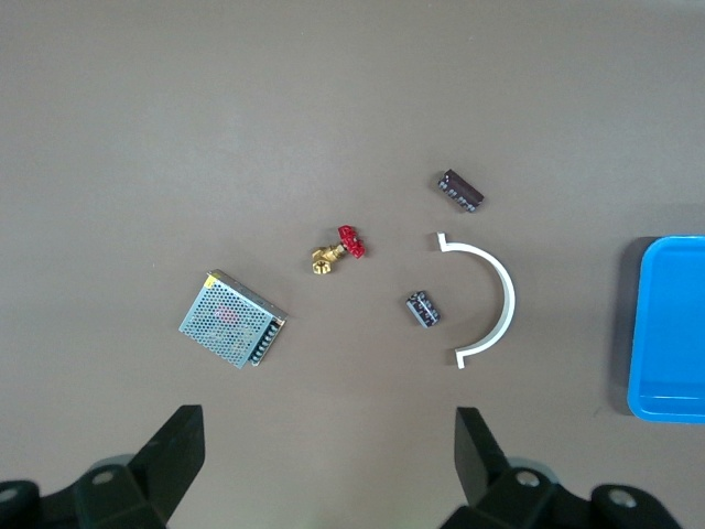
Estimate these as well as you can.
camera depth of the red valve	585mm
lateral and vertical gripper move to the red valve	right 7mm and up 58mm
